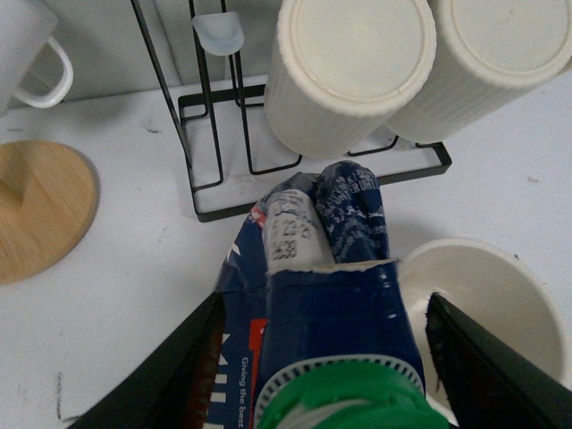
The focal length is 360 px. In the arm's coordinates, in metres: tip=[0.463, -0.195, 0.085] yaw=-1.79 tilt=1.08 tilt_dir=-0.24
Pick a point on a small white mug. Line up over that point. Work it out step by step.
Small white mug: pixel (27, 45)
Going straight down, the gripper lands at: (317, 295)
Gap right in the picture ≈ -0.147 m
Gap up in the picture ≈ 0.142 m
Picture right, in the arm's axes = (cos(yaw), sin(yaw)) = (cos(-1.79), sin(-1.79)) = (-0.217, -0.976)
Picture up, in the arm's axes = (-sin(yaw), cos(yaw)) = (0.976, -0.217)
Move = gap right * picture right + gap up * picture up = -0.147 * (-0.217, -0.976) + 0.142 * (0.976, -0.217) = (0.170, 0.113) m
New position = tip + move = (0.463, -0.195) + (0.170, 0.113) = (0.633, -0.082) m
Length of the move = sqrt(0.170^2 + 0.113^2) = 0.204 m
Lined up before moving (within 0.02 m)? 0.204 >= 0.02, so no
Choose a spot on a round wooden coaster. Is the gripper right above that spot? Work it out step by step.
Round wooden coaster: pixel (36, 211)
Going straight down, the gripper lands at: (317, 295)
Gap right in the picture ≈ -0.193 m
Gap up in the picture ≈ 0.111 m
Picture right, in the arm's axes = (cos(yaw), sin(yaw)) = (cos(-1.79), sin(-1.79)) = (-0.217, -0.976)
Picture up, in the arm's axes = (-sin(yaw), cos(yaw)) = (0.976, -0.217)
Move = gap right * picture right + gap up * picture up = -0.193 * (-0.217, -0.976) + 0.111 * (0.976, -0.217) = (0.150, 0.164) m
New position = tip + move = (0.463, -0.195) + (0.150, 0.164) = (0.613, -0.031) m
Length of the move = sqrt(0.150^2 + 0.164^2) = 0.222 m
Lined up (within 0.02 m)? 0.222 >= 0.02, so no
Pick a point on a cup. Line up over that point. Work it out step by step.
Cup: pixel (483, 295)
Going straight down, the gripper lands at: (317, 295)
Gap right in the picture ≈ 0.121 m
Gap up in the picture ≈ 0.043 m
Picture right, in the arm's axes = (cos(yaw), sin(yaw)) = (cos(-1.79), sin(-1.79)) = (-0.217, -0.976)
Picture up, in the arm's axes = (-sin(yaw), cos(yaw)) = (0.976, -0.217)
Move = gap right * picture right + gap up * picture up = 0.121 * (-0.217, -0.976) + 0.043 * (0.976, -0.217) = (0.016, -0.127) m
New position = tip + move = (0.463, -0.195) + (0.016, -0.127) = (0.479, -0.322) m
Length of the move = sqrt(0.016^2 + (-0.127)^2) = 0.128 m
Lined up before moving (within 0.02 m)? 0.128 >= 0.02, so no
